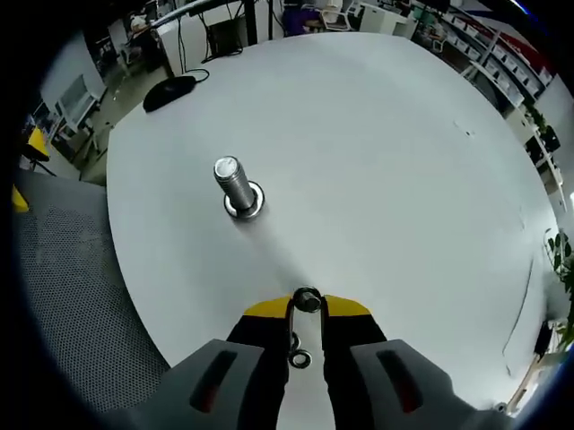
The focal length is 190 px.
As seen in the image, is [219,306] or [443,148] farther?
[443,148]

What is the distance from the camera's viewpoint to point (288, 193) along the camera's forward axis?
0.579 feet

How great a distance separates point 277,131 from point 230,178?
12.1 cm

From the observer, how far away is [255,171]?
184 mm

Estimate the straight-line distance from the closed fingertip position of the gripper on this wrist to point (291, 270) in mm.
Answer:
32

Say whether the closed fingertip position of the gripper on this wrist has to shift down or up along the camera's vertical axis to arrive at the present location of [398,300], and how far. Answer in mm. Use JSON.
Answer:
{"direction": "down", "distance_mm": 24}

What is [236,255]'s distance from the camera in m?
0.155

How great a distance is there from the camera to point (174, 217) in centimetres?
16.4

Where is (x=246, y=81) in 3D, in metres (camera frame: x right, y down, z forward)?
(-0.088, -0.218, 0.245)

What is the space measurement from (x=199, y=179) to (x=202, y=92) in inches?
7.25

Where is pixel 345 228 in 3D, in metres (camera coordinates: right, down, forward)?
(0.041, 0.013, 0.167)

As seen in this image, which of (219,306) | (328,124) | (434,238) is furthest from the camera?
(328,124)

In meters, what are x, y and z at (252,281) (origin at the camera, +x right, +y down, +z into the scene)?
(-0.039, 0.056, 0.148)

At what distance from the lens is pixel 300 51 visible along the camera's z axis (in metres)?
0.296

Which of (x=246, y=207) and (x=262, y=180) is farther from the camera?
(x=262, y=180)

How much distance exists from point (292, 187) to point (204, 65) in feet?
1.230

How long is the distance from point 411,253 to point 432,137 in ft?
0.628

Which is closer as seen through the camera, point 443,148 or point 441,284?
point 441,284

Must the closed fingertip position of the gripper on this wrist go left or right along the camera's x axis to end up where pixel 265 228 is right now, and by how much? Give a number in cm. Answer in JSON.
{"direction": "left", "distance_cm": 4.2}

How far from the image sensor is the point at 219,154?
0.626ft

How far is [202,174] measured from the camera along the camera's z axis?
0.181m

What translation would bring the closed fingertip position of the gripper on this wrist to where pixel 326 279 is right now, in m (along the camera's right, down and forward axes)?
(0.011, -0.001, 0.023)

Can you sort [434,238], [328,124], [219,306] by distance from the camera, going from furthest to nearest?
[328,124], [434,238], [219,306]

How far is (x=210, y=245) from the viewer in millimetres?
157

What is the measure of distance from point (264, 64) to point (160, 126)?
0.213 metres

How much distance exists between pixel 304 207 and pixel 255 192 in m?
0.046

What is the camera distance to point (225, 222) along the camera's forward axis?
0.165 metres
